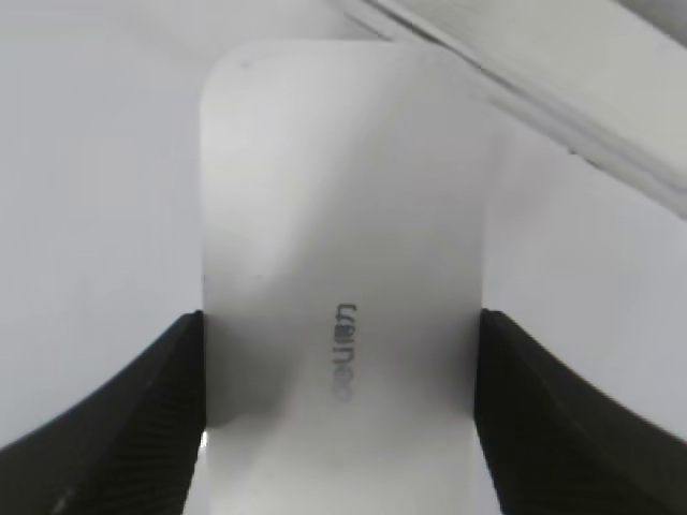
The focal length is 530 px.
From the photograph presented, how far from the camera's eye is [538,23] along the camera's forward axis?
11.25 inches

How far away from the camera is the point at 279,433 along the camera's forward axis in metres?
0.12

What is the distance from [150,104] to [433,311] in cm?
21.5

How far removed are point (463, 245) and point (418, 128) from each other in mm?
26

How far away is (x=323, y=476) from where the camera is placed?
117mm

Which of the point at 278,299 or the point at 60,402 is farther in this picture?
the point at 60,402

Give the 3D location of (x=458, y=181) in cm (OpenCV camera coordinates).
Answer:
(2.3, -1.1, 10.8)

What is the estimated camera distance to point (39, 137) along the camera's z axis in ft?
0.88

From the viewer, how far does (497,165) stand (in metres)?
0.28

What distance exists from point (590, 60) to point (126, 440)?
29.6 centimetres

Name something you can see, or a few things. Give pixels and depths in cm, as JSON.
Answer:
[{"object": "eraser", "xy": [340, 269], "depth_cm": 11.0}]

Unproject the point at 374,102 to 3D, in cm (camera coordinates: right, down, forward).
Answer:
(0.6, -2.7, 10.5)

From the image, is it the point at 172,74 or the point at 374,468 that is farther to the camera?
the point at 172,74

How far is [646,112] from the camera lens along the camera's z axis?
0.29 m

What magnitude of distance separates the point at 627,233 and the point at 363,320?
0.758 feet

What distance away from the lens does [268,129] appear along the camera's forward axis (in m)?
0.11

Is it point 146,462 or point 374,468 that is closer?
point 146,462

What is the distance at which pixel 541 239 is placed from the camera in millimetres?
284
